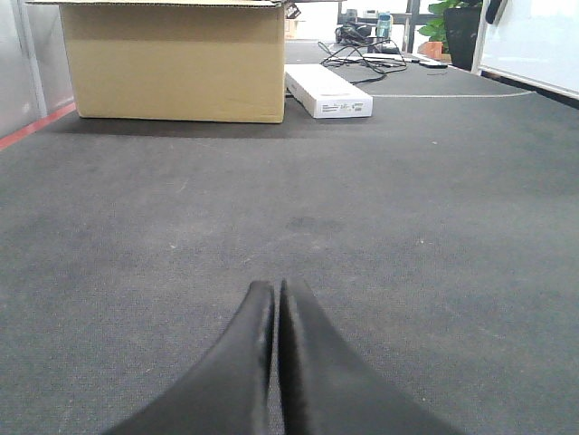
- How far is the cardboard box at pixel (x=176, y=62) from where the picture was taken?
- 93.9 cm.
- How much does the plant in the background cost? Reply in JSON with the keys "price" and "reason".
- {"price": null, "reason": "The photo doesn't show what the plant costs, so I can't tell."}
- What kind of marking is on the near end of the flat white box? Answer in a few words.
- Small dark printing
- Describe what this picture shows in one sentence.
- A dark, mostly empty surface stretches away from the dark gripper tips at the bottom, with a brown cardboard box, a flat white box, tangled cables and a plant at the far end.
